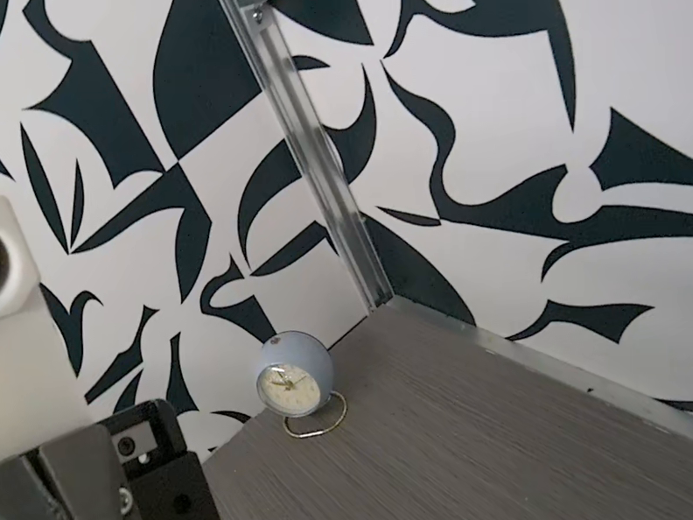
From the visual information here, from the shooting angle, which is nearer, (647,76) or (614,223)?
(647,76)

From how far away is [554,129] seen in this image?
20.42 inches

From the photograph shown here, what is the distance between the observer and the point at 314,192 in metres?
0.797

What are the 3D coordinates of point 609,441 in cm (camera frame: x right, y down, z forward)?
(20.0, 14.2, 56.1)

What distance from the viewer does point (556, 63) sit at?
1.585 ft

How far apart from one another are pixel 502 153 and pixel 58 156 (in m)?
0.427

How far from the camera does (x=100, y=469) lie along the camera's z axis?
0.445 feet

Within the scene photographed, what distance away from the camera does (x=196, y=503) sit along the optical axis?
0.598 feet

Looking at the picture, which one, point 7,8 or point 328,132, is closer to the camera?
point 7,8

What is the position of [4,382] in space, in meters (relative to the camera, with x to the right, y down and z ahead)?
(-0.101, 0.034, 0.155)

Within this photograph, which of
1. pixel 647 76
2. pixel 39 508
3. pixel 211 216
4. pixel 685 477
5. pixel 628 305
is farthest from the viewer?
pixel 211 216

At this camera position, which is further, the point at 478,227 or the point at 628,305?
the point at 478,227

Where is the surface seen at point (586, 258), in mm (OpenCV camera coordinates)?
(182, 3, 572)

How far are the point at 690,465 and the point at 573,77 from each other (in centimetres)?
28.0

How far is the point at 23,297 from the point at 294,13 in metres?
0.567

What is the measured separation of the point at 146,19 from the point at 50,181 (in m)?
0.194

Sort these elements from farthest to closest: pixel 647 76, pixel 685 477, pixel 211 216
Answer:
pixel 211 216 > pixel 685 477 > pixel 647 76

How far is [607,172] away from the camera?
510 mm

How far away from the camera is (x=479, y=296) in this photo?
715 mm

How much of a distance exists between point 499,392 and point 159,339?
37.5 cm

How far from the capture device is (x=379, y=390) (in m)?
0.693

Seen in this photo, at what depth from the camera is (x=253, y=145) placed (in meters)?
0.731

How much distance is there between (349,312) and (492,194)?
1.044 feet
